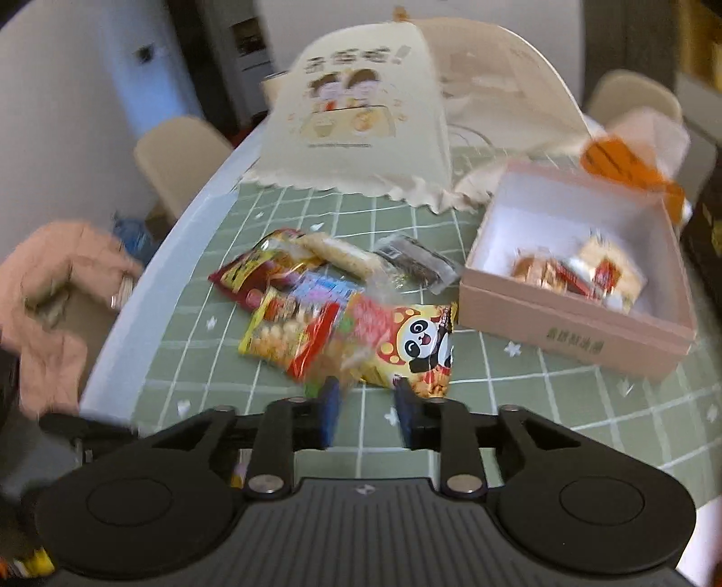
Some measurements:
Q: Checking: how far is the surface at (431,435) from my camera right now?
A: 3.4 inches
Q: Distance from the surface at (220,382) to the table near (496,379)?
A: 9.4 inches
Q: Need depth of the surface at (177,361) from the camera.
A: 12.2 inches
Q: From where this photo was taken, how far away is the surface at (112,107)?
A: 59.1 inches
